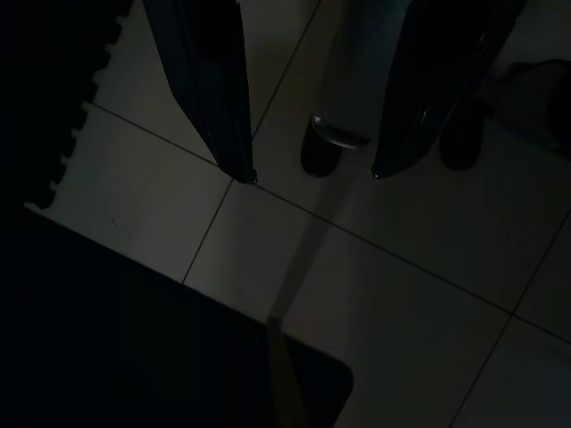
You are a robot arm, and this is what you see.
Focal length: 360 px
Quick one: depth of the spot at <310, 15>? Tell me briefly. 63.0 cm or so.
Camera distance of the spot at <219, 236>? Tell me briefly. Estimated at 67.0 cm.
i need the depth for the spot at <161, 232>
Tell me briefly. That's 67.0 cm.
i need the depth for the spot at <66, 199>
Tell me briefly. Around 66.5 cm.
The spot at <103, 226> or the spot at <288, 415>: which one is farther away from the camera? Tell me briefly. It would be the spot at <103, 226>.
